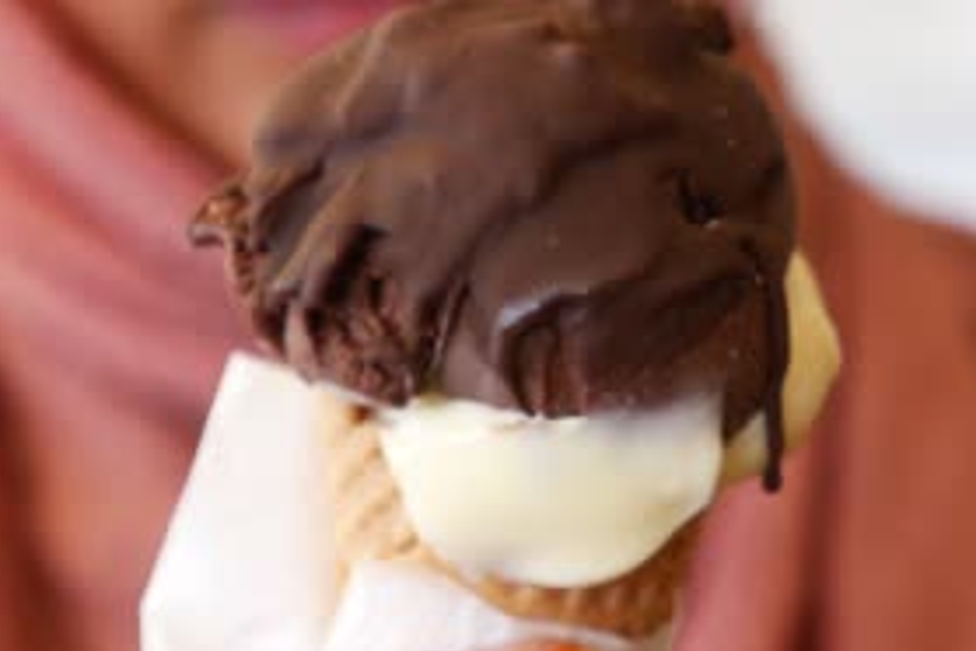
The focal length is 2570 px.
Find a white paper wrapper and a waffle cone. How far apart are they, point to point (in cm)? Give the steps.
White paper wrapper: at (292, 603), depth ≈ 35.3 cm
Waffle cone: at (400, 540), depth ≈ 33.4 cm
Gap across the image ≈ 1.7 cm
Depth gap = 35.3 - 33.4 = 1.9 cm
Distance = √(gap across the image² + depth gap²) = √(1.7² + 1.9²) = 2.5 cm
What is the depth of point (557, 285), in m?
0.303
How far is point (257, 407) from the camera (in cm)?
35.7
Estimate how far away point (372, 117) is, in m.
0.314
